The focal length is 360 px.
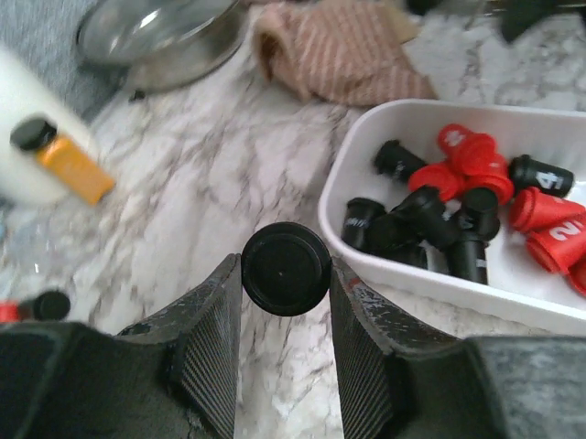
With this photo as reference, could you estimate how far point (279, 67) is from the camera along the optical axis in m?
0.402

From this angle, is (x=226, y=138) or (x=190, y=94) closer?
(x=226, y=138)

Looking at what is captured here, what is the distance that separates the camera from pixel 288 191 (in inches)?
14.73

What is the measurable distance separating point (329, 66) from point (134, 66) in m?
0.259

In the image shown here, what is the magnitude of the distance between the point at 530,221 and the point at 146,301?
1.109 feet

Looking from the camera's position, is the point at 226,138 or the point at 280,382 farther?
the point at 226,138

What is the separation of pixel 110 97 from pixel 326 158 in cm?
39.4

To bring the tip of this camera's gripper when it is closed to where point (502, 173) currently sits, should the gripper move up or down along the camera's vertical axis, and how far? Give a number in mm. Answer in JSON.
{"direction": "up", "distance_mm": 57}

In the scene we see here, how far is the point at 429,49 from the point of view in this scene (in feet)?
1.453

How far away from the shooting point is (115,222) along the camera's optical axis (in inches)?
16.12

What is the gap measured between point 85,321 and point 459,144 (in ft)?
1.234

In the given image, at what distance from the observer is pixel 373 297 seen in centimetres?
9.9

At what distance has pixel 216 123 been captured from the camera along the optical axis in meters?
0.462

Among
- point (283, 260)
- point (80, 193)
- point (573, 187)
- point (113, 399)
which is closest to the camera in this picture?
point (113, 399)

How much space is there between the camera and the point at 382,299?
9.8 cm

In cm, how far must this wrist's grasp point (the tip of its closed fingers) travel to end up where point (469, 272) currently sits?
17.3

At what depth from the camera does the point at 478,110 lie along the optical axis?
11.52 inches

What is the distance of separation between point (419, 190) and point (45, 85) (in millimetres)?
440

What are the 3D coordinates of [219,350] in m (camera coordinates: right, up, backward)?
(-0.018, -0.032, -0.089)

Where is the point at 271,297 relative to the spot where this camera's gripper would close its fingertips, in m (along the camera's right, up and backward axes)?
(-0.002, -0.011, 0.013)

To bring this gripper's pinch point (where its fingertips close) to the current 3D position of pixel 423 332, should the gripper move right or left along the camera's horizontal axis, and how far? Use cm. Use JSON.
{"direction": "right", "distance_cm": 3.3}

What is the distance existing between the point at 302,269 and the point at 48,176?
41.0cm

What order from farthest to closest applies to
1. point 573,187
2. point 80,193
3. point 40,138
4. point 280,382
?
point 80,193 > point 40,138 > point 573,187 > point 280,382

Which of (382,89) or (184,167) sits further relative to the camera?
(184,167)

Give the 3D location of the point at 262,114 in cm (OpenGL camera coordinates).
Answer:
(-3.8, 13.3, -44.9)

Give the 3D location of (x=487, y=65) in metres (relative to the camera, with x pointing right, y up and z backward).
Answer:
(0.223, 0.178, -0.407)

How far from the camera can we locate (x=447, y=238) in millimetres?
261
